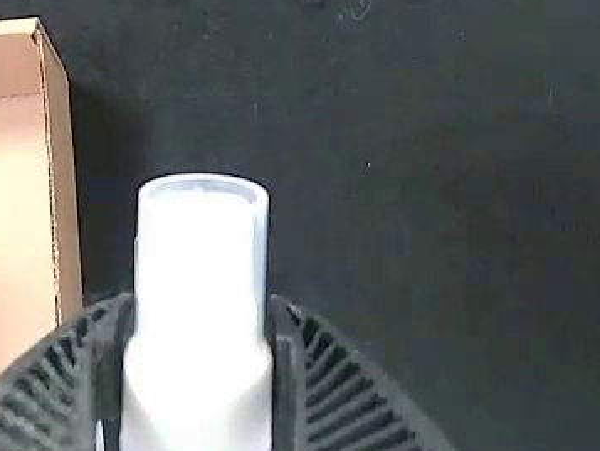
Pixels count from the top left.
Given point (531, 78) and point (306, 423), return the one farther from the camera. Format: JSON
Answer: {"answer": "point (531, 78)"}
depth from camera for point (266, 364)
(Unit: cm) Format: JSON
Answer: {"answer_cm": 12.2}
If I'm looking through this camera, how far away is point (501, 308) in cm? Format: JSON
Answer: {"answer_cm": 30.5}
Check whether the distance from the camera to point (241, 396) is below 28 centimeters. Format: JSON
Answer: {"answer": true}
